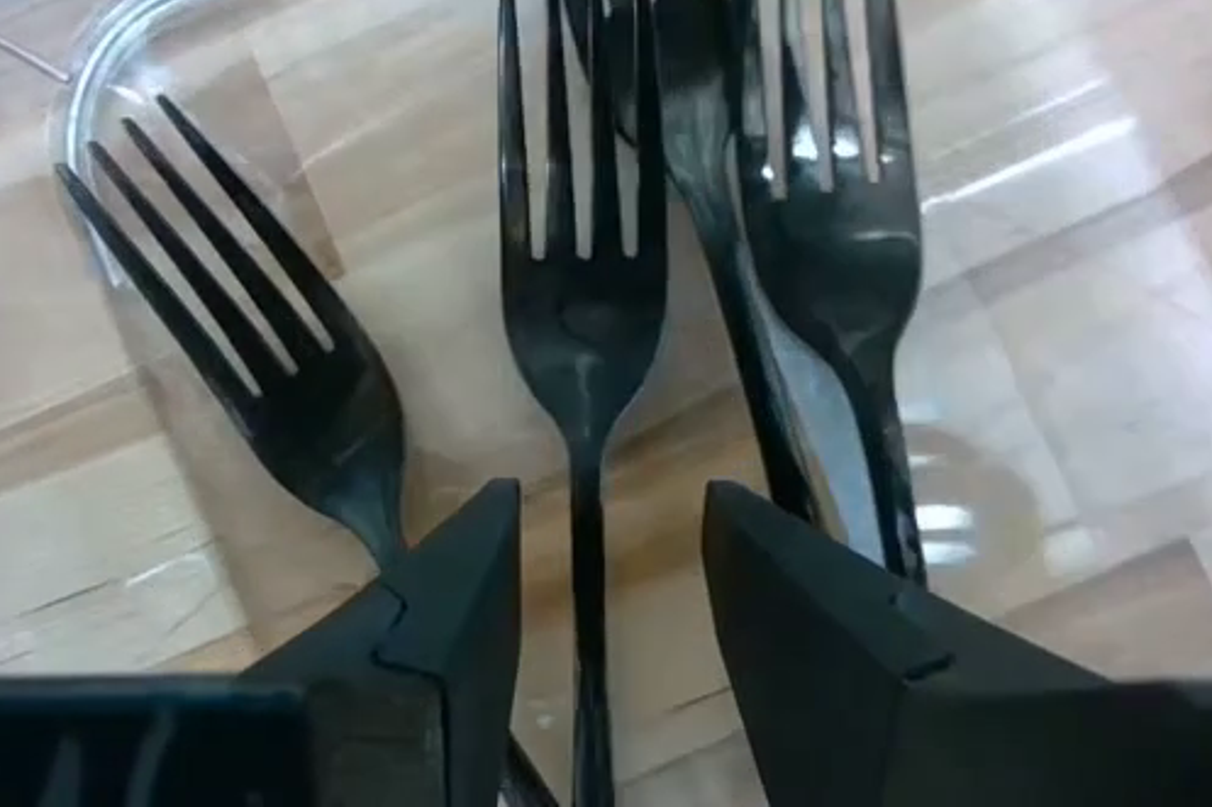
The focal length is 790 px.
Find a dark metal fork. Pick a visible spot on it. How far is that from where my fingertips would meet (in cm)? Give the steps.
Where the fingertips would meet: pixel (616, 513), depth ≈ 11.0 cm
Dark metal fork: pixel (832, 235), depth ≈ 11.3 cm
Ahead = object depth - fingertip depth = 11.3 - 11.0 = 0.3 cm
Right of the fingertips ≈ 3.1 cm
Down from the fingertips ≈ -3.9 cm
Straight-line distance = √(ahead² + right² + down²) = √(0.3² + 3.1² + (-3.9)²) = 5.0 cm
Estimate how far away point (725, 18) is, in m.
0.116
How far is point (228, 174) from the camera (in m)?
0.121
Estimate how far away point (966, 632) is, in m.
0.064
